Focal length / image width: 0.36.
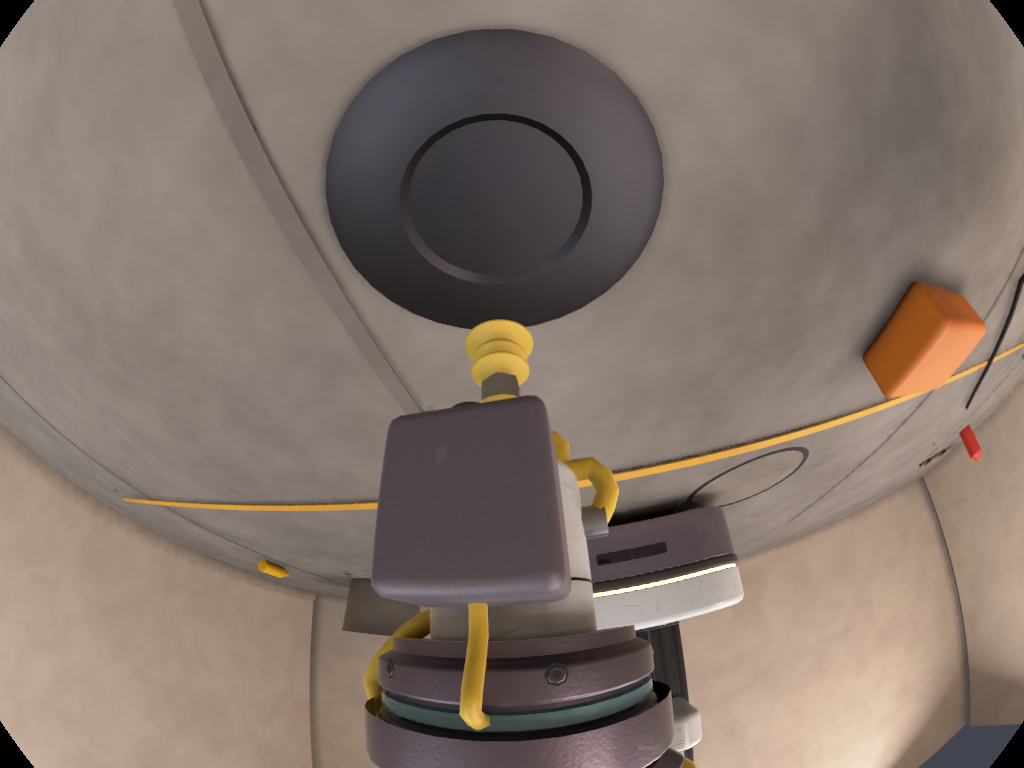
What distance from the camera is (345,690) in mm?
1854

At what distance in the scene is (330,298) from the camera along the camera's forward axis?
0.856ft

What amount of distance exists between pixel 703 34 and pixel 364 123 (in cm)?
20.2

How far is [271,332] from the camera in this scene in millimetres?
284

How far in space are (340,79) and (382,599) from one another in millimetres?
1616

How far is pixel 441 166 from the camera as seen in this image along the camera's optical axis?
0.620 ft

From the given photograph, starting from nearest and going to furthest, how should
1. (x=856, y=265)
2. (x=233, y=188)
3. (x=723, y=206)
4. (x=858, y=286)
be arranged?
(x=233, y=188) → (x=723, y=206) → (x=856, y=265) → (x=858, y=286)

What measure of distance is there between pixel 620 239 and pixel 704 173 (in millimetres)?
78

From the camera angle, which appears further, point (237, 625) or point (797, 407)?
point (237, 625)

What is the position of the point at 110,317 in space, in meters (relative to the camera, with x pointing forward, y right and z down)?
(0.229, -0.447, -0.074)

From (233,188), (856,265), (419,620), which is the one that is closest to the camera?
(419,620)

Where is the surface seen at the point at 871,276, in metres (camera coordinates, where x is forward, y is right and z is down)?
(0.252, 0.389, -0.116)

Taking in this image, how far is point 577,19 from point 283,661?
3.104 meters

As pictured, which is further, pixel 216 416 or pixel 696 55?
pixel 216 416

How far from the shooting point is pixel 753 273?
0.262 m

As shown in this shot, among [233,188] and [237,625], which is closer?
[233,188]

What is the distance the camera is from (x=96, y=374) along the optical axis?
11.42 inches

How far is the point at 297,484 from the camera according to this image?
1.788ft

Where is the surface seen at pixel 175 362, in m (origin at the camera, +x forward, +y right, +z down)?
(0.297, -0.383, -0.024)

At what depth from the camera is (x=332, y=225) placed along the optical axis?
0.689 ft

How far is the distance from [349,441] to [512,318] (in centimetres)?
28.5

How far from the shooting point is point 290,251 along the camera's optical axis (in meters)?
0.226

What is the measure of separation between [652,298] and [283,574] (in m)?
1.745
